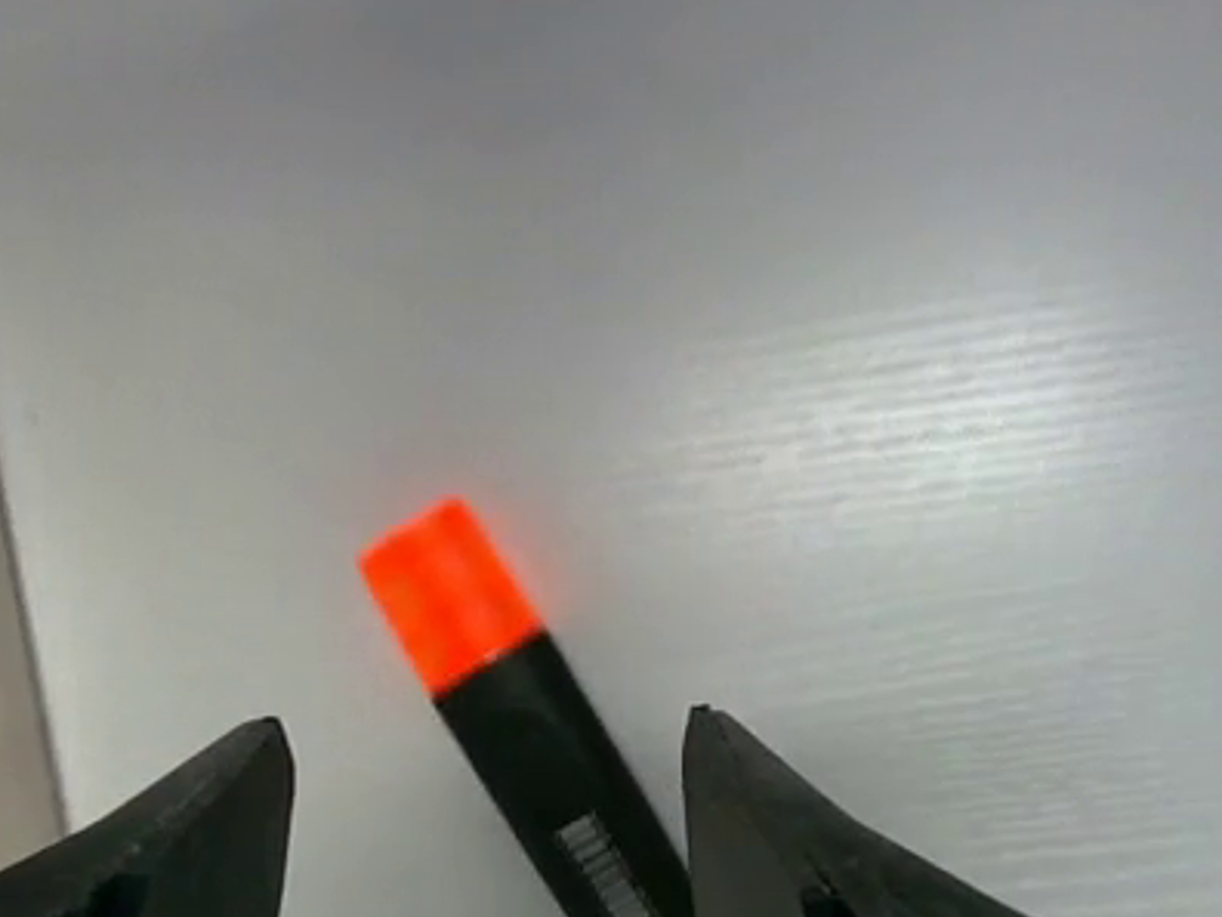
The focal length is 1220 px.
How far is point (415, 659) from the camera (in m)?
0.245
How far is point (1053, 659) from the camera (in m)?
0.228
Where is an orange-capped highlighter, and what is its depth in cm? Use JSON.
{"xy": [504, 690], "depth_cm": 23.9}
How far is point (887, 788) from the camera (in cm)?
23.4
